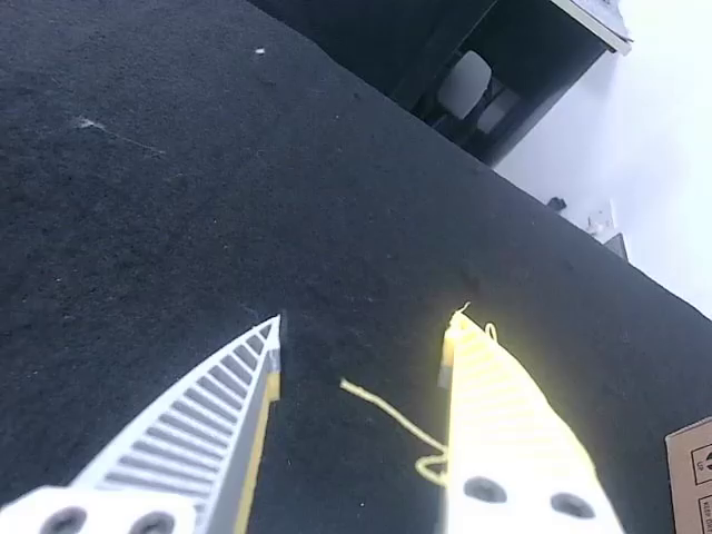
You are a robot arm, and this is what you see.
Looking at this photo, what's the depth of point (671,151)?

50.6 in.

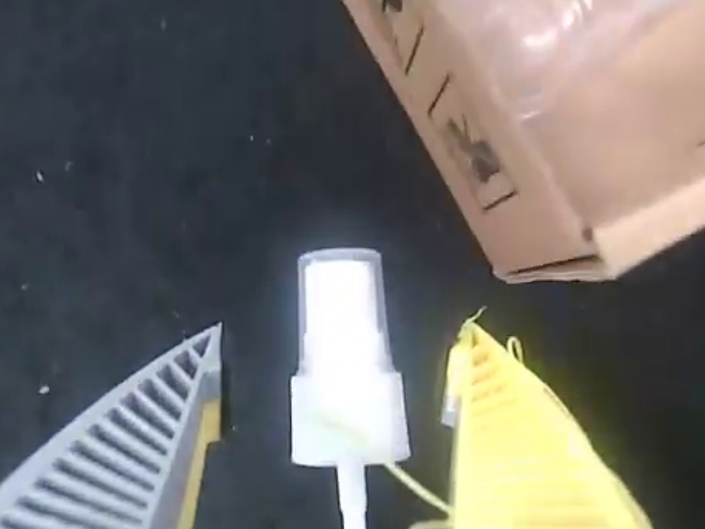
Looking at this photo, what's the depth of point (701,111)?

6.5 in.

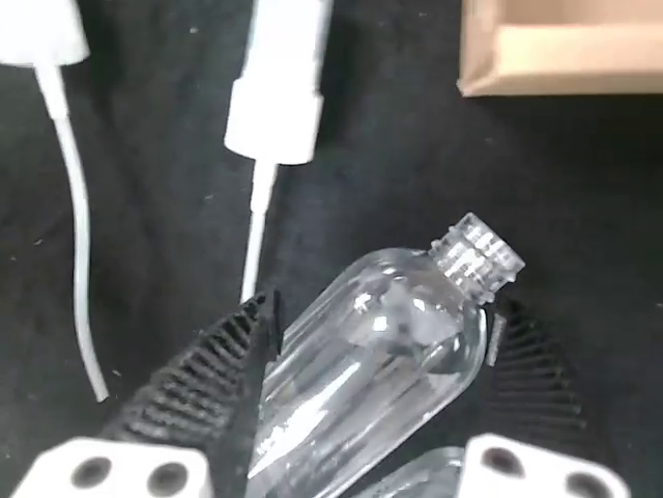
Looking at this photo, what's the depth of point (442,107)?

4.8 in.

